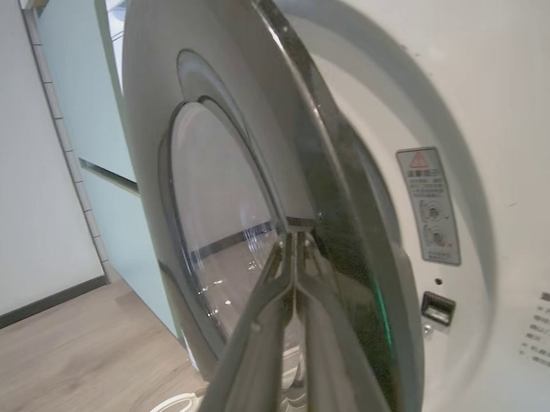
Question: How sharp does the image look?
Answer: Somewhat soft and hazy

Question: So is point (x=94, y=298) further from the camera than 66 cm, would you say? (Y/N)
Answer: Y

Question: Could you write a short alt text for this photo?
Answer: A gripper reaches toward the open round door of a white front-loading washing machine.

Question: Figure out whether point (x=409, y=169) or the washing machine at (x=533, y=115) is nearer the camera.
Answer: Going with the washing machine at (x=533, y=115).

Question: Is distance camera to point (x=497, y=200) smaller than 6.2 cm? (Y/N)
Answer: N

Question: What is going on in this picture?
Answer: A gripper is in front of a white machine with its dark-rimmed round door standing open, with a wood-look floor and pale green panels in the background.

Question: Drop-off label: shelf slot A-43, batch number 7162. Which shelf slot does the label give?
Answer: A-43

